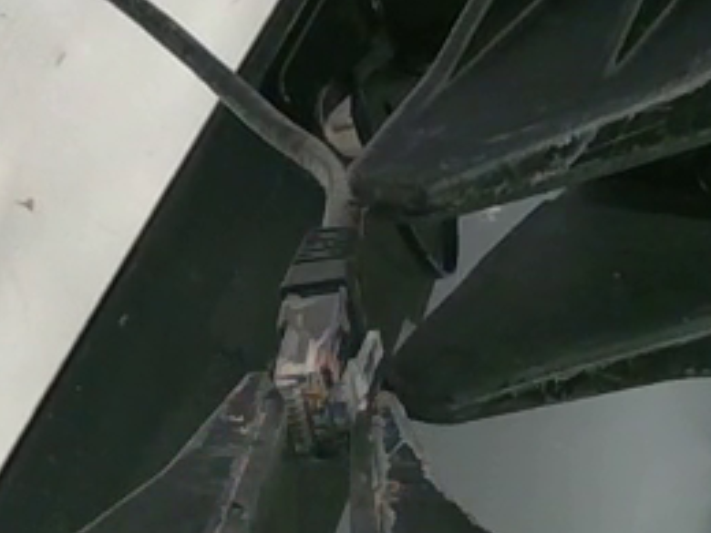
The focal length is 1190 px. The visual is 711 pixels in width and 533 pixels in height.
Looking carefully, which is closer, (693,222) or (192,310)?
(693,222)

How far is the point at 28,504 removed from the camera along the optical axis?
336 millimetres

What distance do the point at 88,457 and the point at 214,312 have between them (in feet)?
0.244

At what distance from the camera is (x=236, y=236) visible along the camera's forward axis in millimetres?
425

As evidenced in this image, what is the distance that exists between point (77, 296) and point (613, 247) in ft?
0.713

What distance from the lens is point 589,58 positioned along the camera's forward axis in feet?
0.545

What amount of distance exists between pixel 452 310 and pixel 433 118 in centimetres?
3.0

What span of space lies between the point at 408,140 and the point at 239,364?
26.5 cm

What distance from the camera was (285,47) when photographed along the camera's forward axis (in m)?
0.462

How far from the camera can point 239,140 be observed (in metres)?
0.433

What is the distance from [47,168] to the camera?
36.1 cm

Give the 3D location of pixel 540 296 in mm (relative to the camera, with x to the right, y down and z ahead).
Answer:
(28, 4, 177)

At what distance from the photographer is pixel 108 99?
1.262ft

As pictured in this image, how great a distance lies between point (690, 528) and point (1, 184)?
20.53 inches

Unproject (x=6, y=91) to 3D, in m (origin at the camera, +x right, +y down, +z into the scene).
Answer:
(-0.104, -0.052, 0.352)

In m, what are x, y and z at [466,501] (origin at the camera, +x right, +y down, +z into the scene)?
(0.049, 0.103, 0.519)

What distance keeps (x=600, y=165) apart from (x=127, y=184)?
256 millimetres

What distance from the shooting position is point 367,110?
1.591 ft

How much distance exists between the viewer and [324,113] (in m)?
0.467
